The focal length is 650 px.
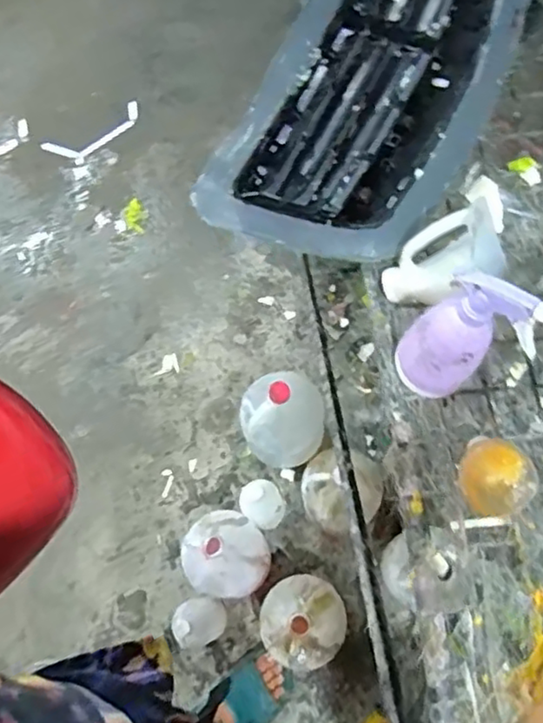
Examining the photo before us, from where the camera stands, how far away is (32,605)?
4.445ft

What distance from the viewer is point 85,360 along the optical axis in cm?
153.9

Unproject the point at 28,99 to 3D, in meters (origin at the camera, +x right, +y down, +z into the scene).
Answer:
(-0.671, -0.728, 1.795)

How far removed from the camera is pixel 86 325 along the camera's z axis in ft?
5.15

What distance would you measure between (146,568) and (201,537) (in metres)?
0.27

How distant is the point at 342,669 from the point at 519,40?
44.94 inches

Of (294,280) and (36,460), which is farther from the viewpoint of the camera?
(294,280)

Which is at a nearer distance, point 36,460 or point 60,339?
point 36,460

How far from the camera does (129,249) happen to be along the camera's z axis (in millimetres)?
1620

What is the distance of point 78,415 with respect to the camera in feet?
4.87

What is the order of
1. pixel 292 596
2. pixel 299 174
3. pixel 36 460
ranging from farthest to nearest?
pixel 292 596, pixel 299 174, pixel 36 460

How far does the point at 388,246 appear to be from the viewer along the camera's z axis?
75.7cm

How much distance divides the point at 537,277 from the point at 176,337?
3.121 ft

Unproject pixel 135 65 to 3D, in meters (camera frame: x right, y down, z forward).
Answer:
(-0.385, -0.847, 1.831)

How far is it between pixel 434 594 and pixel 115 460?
37.25 inches

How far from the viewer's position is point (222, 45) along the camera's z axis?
187.0 centimetres

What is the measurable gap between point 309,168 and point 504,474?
41.4cm

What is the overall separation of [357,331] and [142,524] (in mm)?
642

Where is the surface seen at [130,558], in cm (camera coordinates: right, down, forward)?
(-29.1, 40.8, 138.7)

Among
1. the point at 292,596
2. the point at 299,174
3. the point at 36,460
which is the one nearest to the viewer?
the point at 36,460

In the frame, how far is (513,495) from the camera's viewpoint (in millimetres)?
662

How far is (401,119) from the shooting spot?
0.79m

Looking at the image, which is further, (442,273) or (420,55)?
(420,55)
